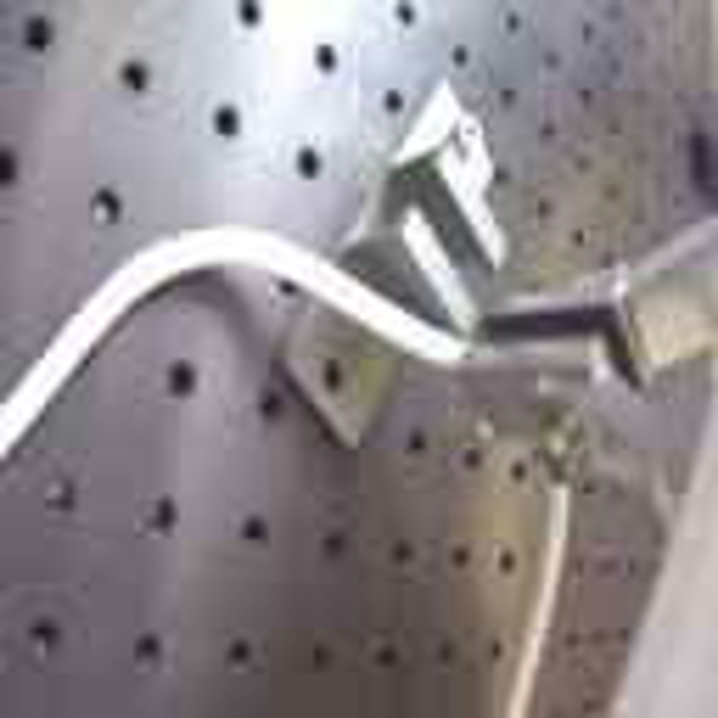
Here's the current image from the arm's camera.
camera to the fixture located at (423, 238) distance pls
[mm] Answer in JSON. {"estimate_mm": 136}
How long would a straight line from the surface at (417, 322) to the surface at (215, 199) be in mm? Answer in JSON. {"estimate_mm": 54}
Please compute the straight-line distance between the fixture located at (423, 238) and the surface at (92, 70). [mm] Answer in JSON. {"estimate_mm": 82}
